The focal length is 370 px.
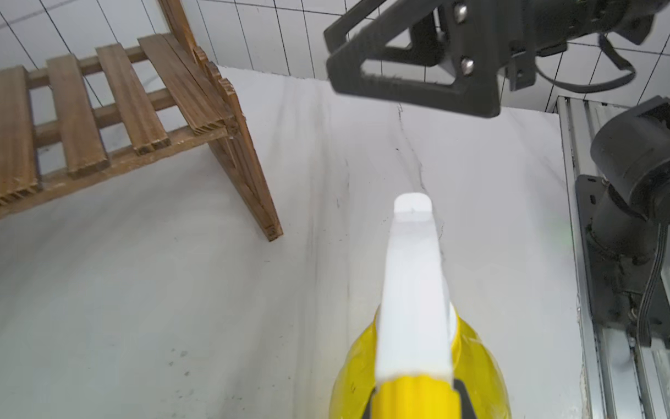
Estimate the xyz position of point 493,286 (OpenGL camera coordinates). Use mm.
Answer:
(156, -71, -346)

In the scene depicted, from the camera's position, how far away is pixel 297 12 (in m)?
0.628

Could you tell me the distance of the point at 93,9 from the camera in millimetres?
680

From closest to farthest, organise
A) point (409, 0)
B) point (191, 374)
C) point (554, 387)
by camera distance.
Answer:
point (409, 0), point (554, 387), point (191, 374)

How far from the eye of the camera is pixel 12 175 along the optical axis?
0.281 metres

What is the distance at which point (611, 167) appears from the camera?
285mm

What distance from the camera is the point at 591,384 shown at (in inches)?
10.93

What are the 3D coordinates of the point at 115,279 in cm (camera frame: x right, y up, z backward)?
(-20.3, -6.1, -40.3)

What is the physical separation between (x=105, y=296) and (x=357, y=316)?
234mm

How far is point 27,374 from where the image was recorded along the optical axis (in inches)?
13.81

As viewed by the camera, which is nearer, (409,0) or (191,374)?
(409,0)

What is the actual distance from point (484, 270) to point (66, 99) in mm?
393

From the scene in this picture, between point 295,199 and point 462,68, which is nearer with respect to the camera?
point 462,68

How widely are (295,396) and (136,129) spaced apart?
0.741ft

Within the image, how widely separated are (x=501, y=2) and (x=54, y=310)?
1.413 feet

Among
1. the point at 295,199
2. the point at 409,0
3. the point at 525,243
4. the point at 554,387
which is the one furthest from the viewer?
the point at 295,199

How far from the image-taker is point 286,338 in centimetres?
33.9

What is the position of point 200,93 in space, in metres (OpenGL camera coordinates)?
(-0.110, 0.093, -0.337)

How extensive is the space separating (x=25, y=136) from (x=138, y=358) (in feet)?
0.584

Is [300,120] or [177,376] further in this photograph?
[300,120]

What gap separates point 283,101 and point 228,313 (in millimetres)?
349

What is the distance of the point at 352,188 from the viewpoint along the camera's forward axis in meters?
0.454

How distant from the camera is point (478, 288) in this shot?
1.133 feet
